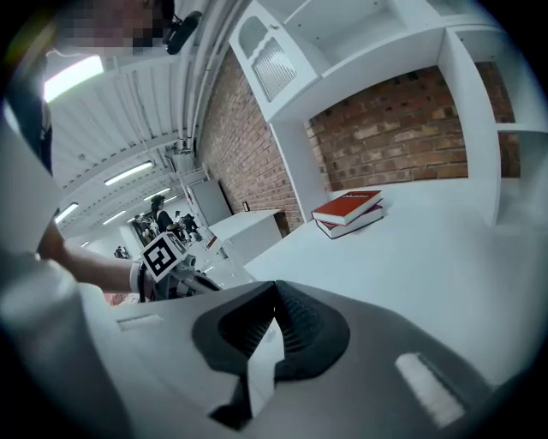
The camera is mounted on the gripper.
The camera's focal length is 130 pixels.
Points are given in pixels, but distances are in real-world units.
Input: How far is pixel <299, 140> from pixel <382, 127>? Tell me briefly.
Output: ~396mm
Input: Which has the larger depth value, pixel <331, 185> or pixel <179, 198>? Tell me briefly.
Output: Pixel <179, 198> lies farther out.
Input: Find the real distance, not the image one, between pixel <163, 174> and pixel <331, 185>. Tell me briefly.
Output: About 4289mm, straight-line.
Input: Guess how far pixel <382, 127> is from the lens. Tell me briefly.
Output: I'd say 405mm.
